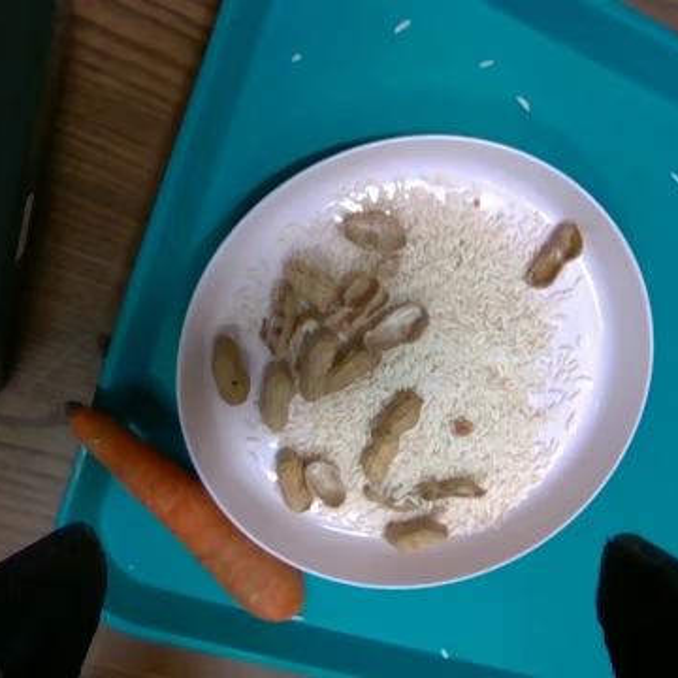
Question: For a 9 centimetres opening, is the white bowl at (355, 558) narrow enough? Answer yes or no.
Answer: no

Question: How long would the carrot at (262, 582) be if I held it up to a ruler? No need to be exact. Spell it out.
Answer: twelve centimetres

Question: Is the carrot at (262, 582)'s width under 0.9 centimetres? Answer yes or no.
Answer: no

